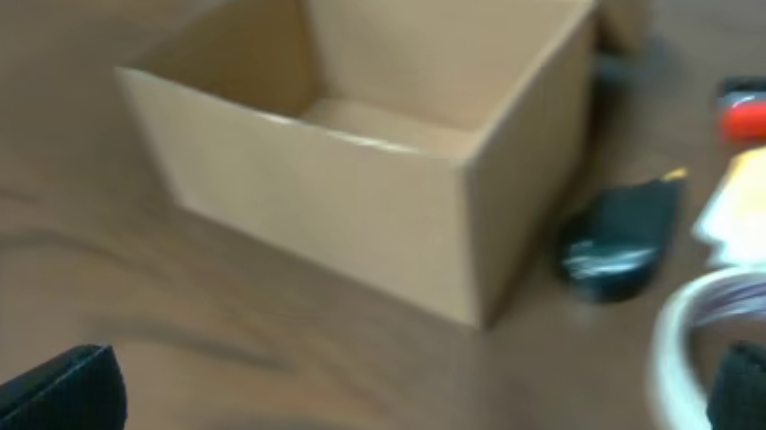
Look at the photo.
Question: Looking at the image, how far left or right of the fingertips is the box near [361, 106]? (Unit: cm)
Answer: Probably 3.7 centimeters to the left.

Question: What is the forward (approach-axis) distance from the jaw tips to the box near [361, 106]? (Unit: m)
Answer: Approximately 0.330 meters.

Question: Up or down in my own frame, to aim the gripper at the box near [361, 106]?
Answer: Move down.

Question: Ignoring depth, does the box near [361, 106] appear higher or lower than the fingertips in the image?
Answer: In the image, the box near [361, 106] appears higher than the fingertips.

